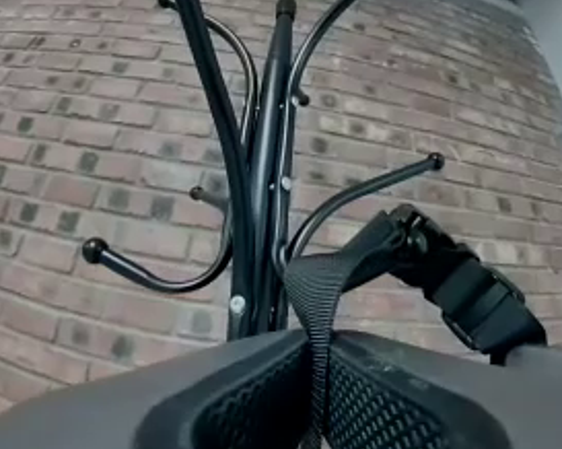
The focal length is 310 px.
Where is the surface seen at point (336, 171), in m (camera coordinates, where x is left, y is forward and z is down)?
(-0.106, 0.578, -0.100)

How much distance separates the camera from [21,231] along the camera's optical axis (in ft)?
1.559

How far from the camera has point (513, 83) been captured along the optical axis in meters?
0.746

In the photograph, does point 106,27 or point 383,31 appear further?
point 383,31

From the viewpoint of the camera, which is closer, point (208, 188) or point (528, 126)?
point (208, 188)

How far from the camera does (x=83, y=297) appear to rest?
0.464 metres

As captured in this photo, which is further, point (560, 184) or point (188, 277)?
point (560, 184)

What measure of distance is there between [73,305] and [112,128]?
1.078 feet

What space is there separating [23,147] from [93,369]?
0.438 meters

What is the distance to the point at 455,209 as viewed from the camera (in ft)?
1.928

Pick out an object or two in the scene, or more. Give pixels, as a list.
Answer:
- buckle (474, 297)
- strap (315, 314)

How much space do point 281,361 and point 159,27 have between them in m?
0.802

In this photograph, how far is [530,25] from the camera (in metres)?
0.892

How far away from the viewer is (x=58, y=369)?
427 mm

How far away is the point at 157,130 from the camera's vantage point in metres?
0.560

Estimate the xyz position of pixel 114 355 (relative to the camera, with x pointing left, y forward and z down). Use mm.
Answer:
(257, 447, 206)

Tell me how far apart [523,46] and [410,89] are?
68.1cm

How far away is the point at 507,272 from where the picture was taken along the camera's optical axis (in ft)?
1.833
